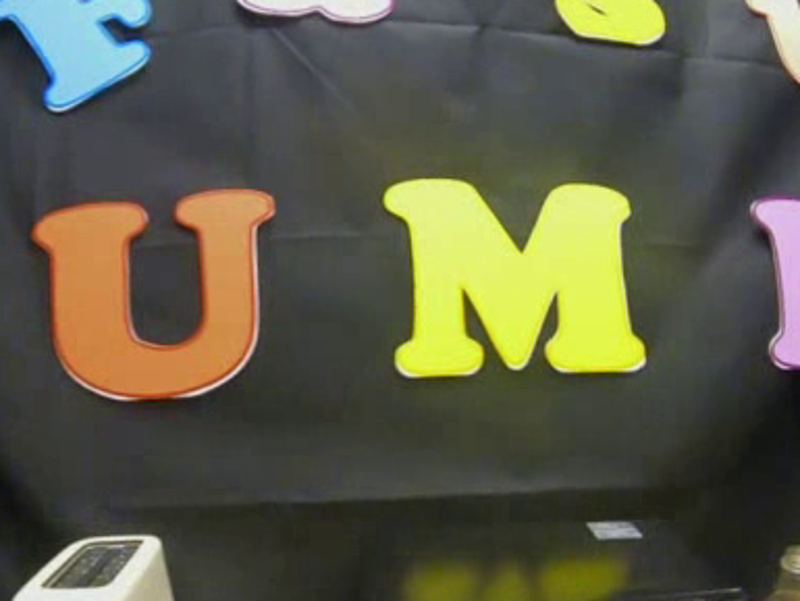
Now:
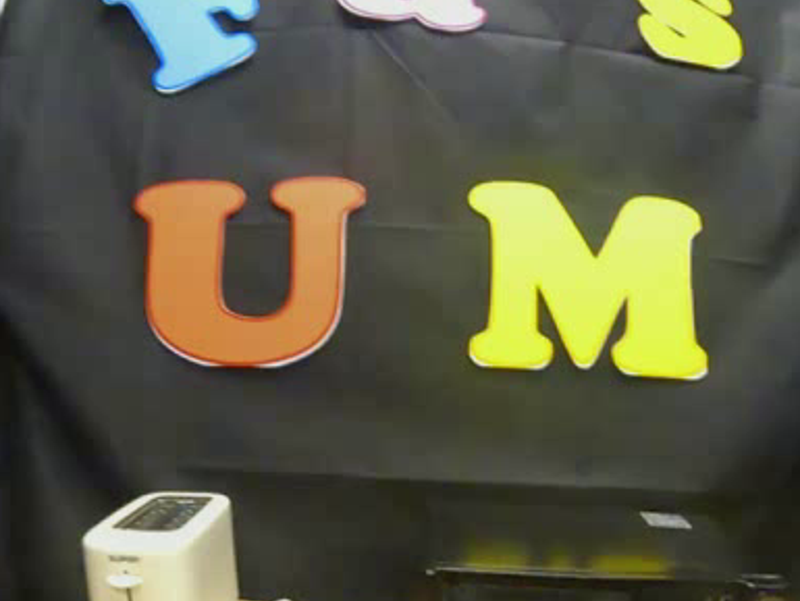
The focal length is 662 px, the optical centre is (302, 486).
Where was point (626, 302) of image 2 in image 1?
[556, 297]
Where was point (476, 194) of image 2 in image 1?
[392, 195]
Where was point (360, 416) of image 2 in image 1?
[287, 439]
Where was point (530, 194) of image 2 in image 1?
[449, 190]
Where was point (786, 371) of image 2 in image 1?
[728, 354]
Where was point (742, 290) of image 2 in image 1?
[677, 274]
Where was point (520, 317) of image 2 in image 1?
[446, 321]
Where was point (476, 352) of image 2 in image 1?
[403, 362]
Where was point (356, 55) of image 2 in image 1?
[257, 55]
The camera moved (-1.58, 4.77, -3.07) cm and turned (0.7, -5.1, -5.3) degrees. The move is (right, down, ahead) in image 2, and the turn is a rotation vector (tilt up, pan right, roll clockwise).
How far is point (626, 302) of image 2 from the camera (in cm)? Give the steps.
Match in image 1: (556, 297)
Lens distortion: too large to triangulate
Depth by eye ≈ 77.0 cm
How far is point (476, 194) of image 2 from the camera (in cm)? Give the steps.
Match in image 1: (392, 195)
Lens distortion: too large to triangulate
Depth by eye ≈ 76.9 cm
